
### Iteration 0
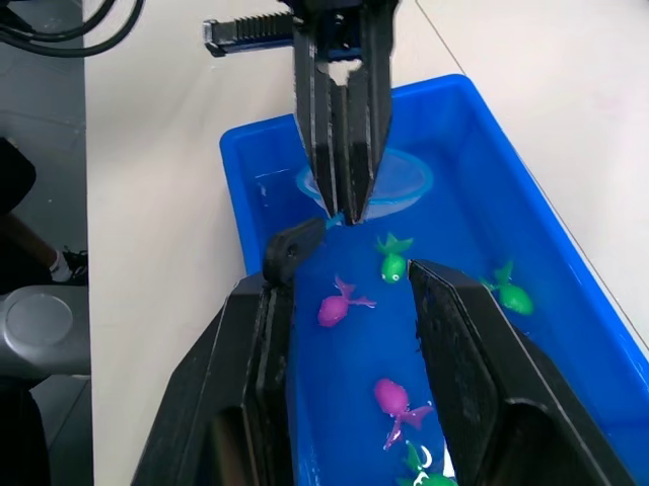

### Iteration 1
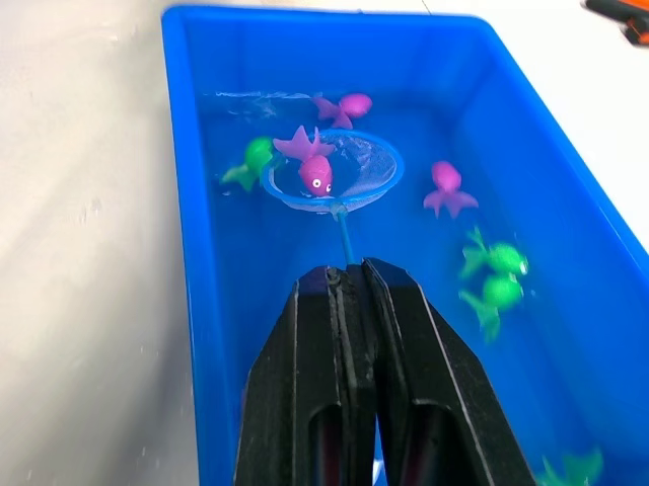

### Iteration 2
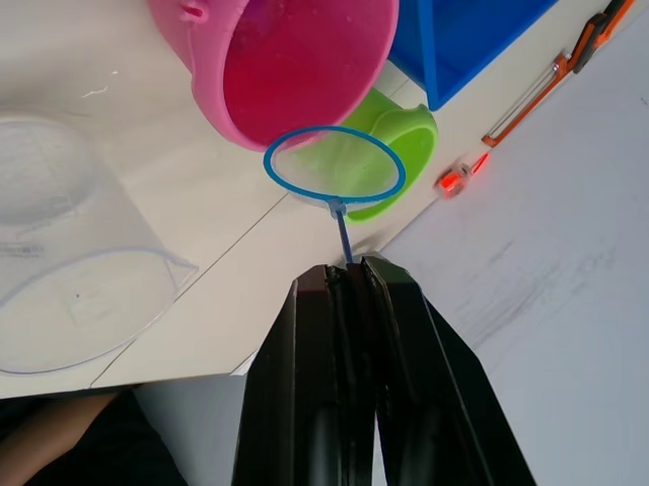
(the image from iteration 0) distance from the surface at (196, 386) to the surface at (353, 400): 19 cm
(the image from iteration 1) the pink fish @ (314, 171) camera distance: 20 cm
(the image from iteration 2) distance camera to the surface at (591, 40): 64 cm
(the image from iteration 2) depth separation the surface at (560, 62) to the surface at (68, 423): 17 cm
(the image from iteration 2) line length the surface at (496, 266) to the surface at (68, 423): 92 cm
